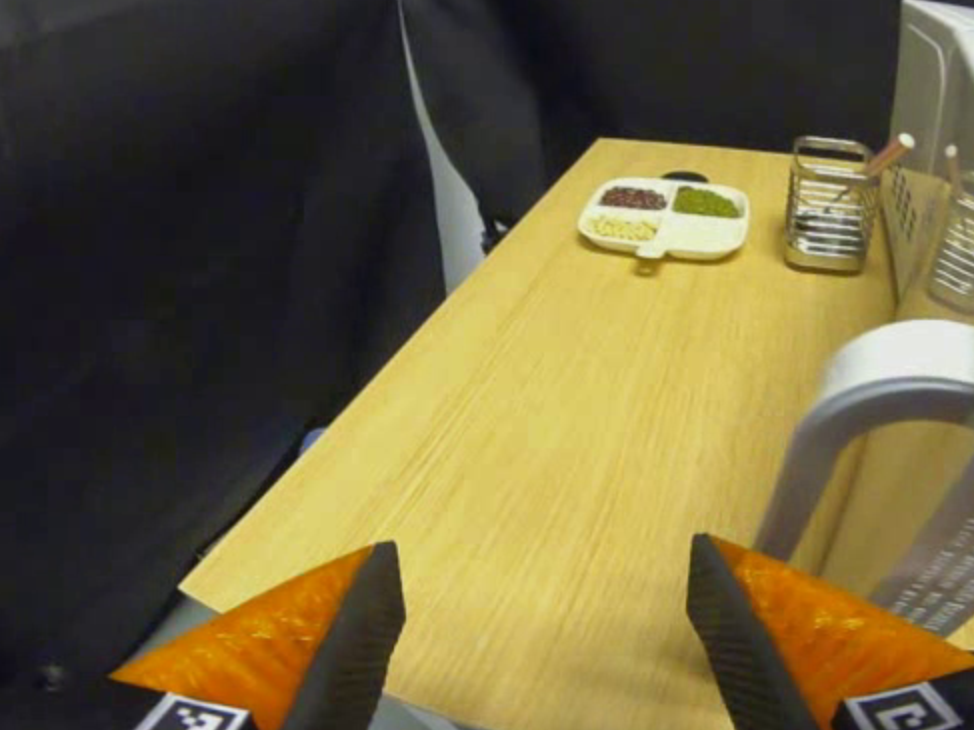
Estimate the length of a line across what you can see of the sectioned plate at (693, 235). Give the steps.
Real size ≈ 18.2 cm
Opposite edges: (579, 219), (749, 219)
Apparent size = 749 - 579 = 170 px
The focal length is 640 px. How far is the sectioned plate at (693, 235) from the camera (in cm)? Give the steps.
Distance from the camera = focal length · real size / apparent size = 640 · 18.2 / 170 = 68.5 cm
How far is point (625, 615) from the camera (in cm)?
28.1
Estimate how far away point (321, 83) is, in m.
0.89
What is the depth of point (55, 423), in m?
0.60
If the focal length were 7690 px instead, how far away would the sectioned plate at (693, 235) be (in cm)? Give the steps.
Distance from the camera = focal length · real size / apparent size = 7690 · 18.2 / 170 = 823.3 cm
